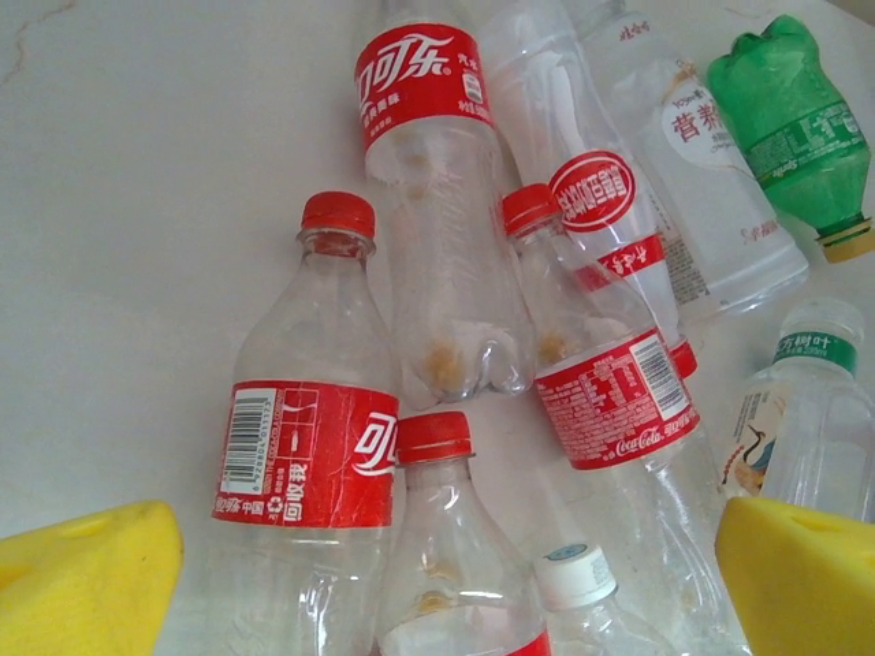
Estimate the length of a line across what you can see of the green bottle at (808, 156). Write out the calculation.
True size ≈ 14.9 cm
Endpoints: (746, 33), (851, 239)
Size in the image = √((851 − 746)² + (239 − 33)²) = 231 px
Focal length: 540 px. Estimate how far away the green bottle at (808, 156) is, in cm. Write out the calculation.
Depth = focal length × true size / size in the image = 540 × 14.9 / 231 = 34.8 cm
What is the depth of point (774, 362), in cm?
31.3
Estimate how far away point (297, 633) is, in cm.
16.9
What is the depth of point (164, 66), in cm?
24.6
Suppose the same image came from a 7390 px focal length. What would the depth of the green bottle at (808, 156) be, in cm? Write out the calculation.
Depth = focal length × true size / size in the image = 7390 × 14.9 / 231 = 476.7 cm
